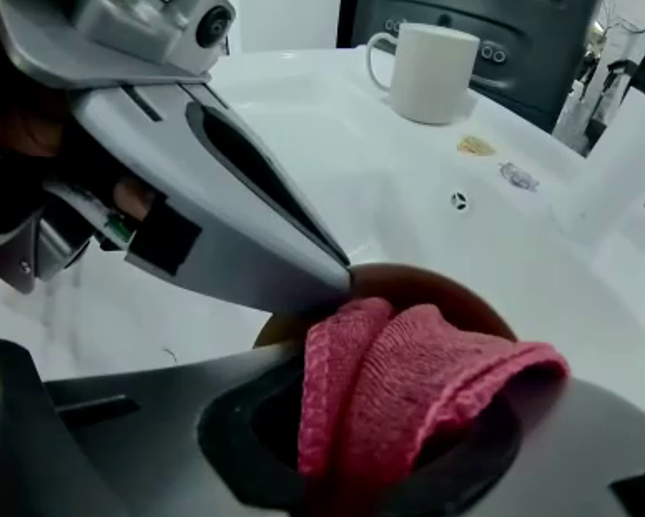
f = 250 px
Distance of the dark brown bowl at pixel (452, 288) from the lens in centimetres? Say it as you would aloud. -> nine centimetres
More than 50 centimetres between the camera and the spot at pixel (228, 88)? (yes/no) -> no
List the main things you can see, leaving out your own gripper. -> Pink cloth, brown round object, white mug, white basin
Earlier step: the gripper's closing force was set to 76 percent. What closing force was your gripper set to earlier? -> 76 percent
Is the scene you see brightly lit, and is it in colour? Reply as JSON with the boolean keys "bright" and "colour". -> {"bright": true, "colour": true}
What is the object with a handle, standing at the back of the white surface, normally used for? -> Holding hot drinks
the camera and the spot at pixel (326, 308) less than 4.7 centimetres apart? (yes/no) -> no
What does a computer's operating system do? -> It manages the computer's hardware and lets other programs run on it.
